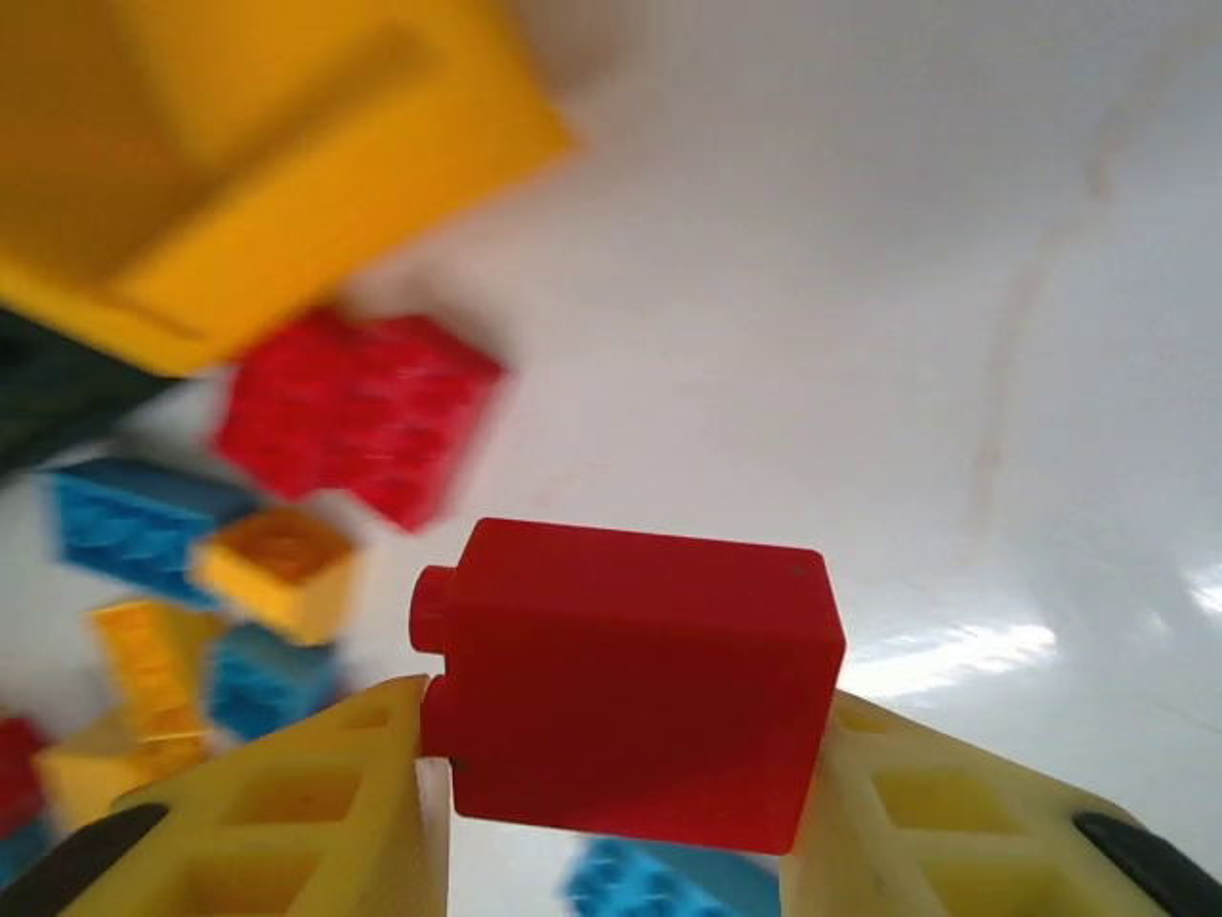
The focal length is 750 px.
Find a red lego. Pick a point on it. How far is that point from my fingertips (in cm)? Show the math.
Where the fingertips would meet: pixel (618, 726), depth: about 9.4 cm
Red lego: pixel (638, 682), depth: about 7.3 cm
Ahead = object depth - fingertip depth = 7.3 - 9.4 = -2.1 cm
Right of the fingertips: about 0.2 cm
Down from the fingertips: about -1.2 cm
Total distance = sqrt(ahead^2 + right^2 + down^2) = sqrt((-2.1)^2 + 0.2^2 + (-1.2)^2) = 2.4 cm
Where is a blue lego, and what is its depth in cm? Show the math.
Position in the image: (134, 516)
Edge pixels: (121, 579), (161, 469)
Apparent span = sqrt((161 - 121)^2 + (579 - 469)^2) = 117 px
Actual span: about 3.6 cm
Depth = focal length * actual span / apparent span = 750 * 3.6 / 117 = 23.1 cm
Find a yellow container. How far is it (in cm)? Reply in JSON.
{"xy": [210, 157], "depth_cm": 20.3}
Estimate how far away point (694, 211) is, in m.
0.166
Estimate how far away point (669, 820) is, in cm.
8.0
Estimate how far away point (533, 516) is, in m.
0.202
